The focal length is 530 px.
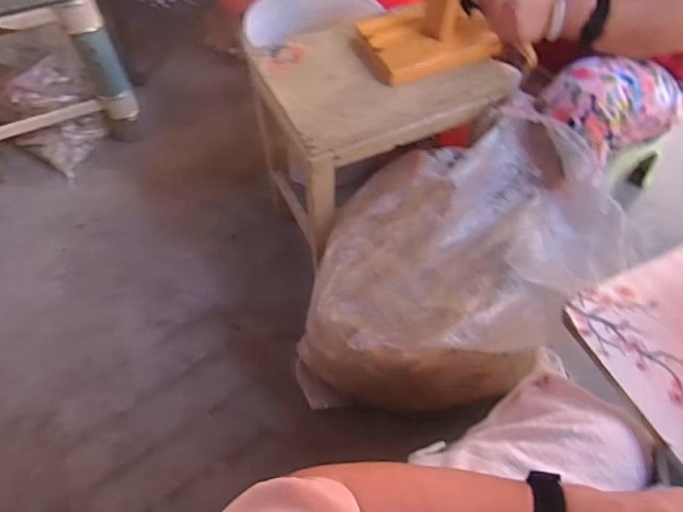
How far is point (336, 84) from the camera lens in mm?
861

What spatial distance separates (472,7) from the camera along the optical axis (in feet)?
2.929

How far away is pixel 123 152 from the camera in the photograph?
1.423 m

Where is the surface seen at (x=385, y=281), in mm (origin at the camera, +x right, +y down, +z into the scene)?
(72, 41, 843)

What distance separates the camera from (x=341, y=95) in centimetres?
84.2

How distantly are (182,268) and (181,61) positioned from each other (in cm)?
57.6

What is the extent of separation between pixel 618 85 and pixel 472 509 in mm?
708

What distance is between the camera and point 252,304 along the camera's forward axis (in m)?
1.187

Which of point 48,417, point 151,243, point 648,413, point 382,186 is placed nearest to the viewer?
point 648,413

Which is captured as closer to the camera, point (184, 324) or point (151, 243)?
point (184, 324)

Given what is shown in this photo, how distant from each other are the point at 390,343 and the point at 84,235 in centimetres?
90.2

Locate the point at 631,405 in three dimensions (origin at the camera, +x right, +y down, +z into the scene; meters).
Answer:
(0.308, 0.159, 0.543)

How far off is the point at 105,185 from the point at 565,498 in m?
1.321

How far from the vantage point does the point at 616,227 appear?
2.789ft

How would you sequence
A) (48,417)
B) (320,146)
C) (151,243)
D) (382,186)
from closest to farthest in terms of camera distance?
(320,146) < (382,186) < (48,417) < (151,243)

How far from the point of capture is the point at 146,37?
1595mm

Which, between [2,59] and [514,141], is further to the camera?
[2,59]

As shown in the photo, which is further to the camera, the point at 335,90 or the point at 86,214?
the point at 86,214

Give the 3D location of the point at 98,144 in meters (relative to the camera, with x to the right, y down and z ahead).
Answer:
(-0.642, -0.294, 1.434)

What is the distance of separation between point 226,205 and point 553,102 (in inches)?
31.44

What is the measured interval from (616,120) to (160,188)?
1043 millimetres

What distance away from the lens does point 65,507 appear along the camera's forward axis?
93.5 centimetres

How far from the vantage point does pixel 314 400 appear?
3.339 feet
